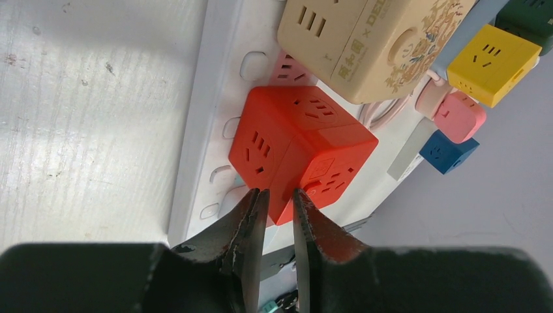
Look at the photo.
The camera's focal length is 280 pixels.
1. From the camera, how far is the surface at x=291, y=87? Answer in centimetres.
17.7 centimetres
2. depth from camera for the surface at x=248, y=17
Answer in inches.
5.4 inches
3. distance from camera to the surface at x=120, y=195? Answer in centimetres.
21.2 centimetres
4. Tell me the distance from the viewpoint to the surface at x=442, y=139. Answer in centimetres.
49.3 centimetres
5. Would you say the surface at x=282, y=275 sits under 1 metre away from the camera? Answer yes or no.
yes
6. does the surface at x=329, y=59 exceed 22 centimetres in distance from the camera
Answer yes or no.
no
